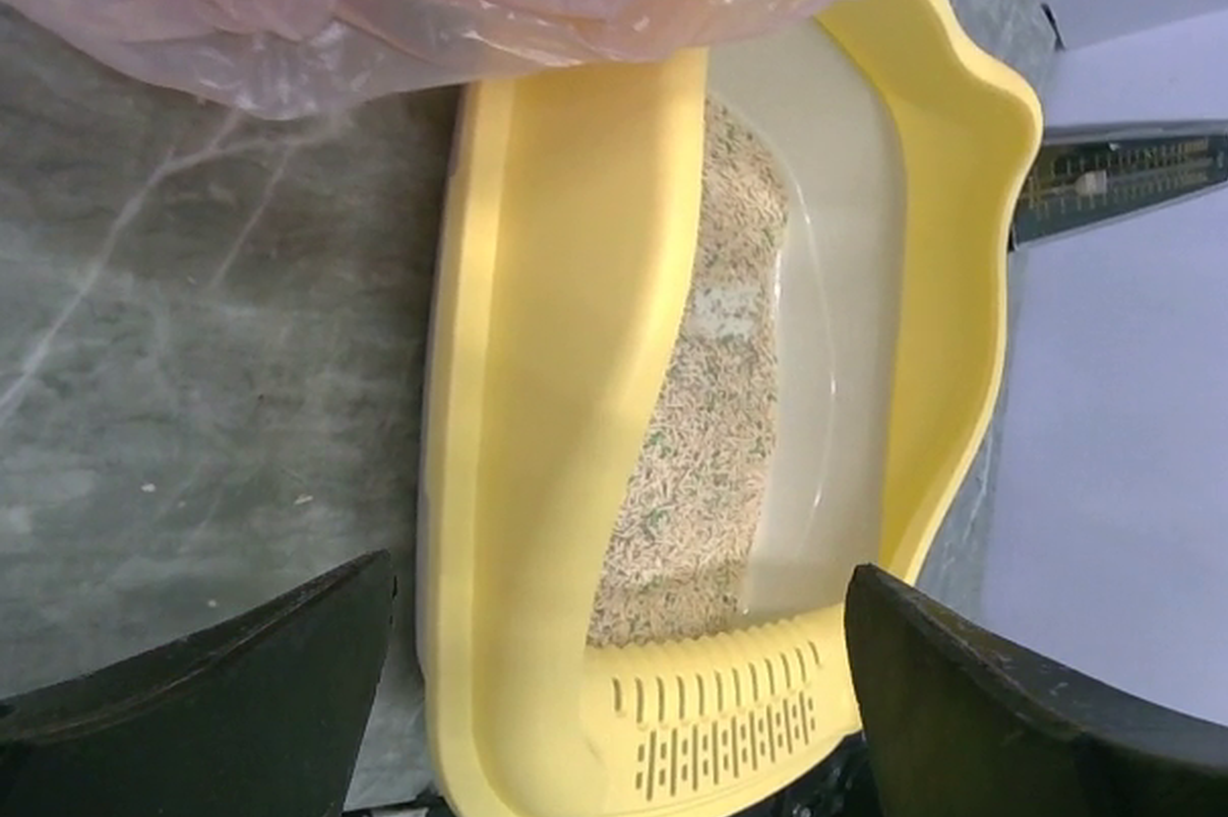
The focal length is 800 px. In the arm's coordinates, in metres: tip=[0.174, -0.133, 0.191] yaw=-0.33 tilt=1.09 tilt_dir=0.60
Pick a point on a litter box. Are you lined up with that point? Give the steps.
Litter box: at (576, 750)
Spot straight below the gripper: (229, 499)
Error right in the picture ≈ 0.065 m
Error up in the picture ≈ -0.079 m
Picture right, in the arm's axes = (cos(yaw), sin(yaw)) = (cos(-0.33), sin(-0.33)) = (0.946, -0.324)
Picture up, in the arm's axes = (-sin(yaw), cos(yaw)) = (0.324, 0.946)
Move = error right * picture right + error up * picture up = 0.065 * (0.946, -0.324) + (-0.079) * (0.324, 0.946) = (0.036, -0.096) m
Target = tip + move = (0.174, -0.133) + (0.036, -0.096) = (0.210, -0.229) m
Length of the move = sqrt(0.036^2 + (-0.096)^2) = 0.103 m
Lined up (within 0.02 m)? 0.103 >= 0.02, so no
